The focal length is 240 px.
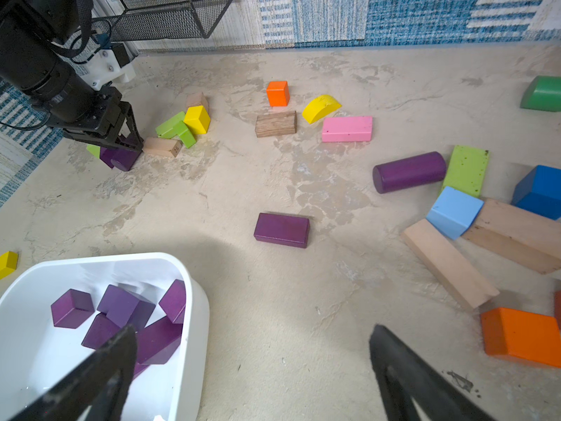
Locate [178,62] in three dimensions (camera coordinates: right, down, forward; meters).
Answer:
(-0.241, -0.327, 0.532)

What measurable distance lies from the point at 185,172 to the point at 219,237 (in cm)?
13.2

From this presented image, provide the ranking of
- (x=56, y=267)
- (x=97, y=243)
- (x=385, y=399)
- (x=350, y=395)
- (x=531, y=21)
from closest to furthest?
(x=385, y=399), (x=350, y=395), (x=56, y=267), (x=97, y=243), (x=531, y=21)

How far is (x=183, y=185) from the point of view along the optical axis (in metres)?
0.347

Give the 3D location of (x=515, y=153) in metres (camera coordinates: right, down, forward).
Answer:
(0.243, -0.056, 0.277)

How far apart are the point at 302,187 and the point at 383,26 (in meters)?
0.316

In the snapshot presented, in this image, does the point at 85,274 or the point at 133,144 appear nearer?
the point at 85,274

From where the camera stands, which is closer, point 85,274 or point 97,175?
point 85,274

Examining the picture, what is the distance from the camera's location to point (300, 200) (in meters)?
0.298

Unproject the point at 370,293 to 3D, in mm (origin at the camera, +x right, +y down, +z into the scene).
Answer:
(84, 74, 237)

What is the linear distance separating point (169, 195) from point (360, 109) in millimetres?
303

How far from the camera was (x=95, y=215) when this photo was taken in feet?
1.159

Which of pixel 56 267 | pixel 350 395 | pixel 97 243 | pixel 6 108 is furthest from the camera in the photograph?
pixel 6 108

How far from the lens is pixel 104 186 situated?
38.1 cm

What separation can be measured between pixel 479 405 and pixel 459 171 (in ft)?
0.612

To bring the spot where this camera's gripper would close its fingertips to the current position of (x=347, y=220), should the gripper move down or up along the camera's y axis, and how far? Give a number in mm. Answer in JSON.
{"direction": "up", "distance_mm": 40}

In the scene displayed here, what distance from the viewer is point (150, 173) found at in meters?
0.373

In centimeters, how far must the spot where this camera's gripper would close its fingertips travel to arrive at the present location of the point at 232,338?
16.4

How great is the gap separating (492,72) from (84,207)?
624 millimetres

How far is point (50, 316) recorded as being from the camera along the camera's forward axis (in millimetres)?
269

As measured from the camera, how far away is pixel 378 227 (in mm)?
266

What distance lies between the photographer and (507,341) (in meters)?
0.182

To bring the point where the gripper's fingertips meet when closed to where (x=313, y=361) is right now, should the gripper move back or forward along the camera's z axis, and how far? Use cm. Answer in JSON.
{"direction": "forward", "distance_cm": 12.4}

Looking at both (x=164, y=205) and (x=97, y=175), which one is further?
(x=97, y=175)

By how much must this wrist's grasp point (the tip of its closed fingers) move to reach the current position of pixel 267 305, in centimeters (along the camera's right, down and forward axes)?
(-0.5, 4.2, 15.2)

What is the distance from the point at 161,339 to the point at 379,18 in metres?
0.533

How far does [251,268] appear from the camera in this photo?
26.8 cm
